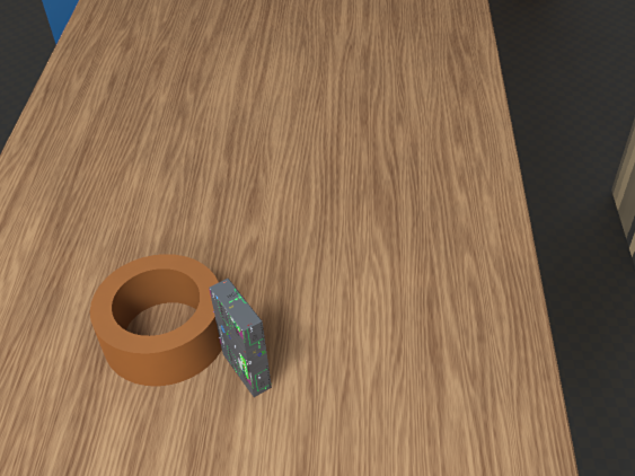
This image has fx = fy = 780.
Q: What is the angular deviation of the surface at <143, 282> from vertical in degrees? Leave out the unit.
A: 0
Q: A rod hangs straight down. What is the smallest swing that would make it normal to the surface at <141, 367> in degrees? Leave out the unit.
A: 90
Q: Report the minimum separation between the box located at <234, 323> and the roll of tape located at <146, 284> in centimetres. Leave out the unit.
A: 0.4
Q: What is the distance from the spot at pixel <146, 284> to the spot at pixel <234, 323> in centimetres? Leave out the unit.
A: 14.4
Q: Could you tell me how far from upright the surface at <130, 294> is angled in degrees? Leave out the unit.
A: 0
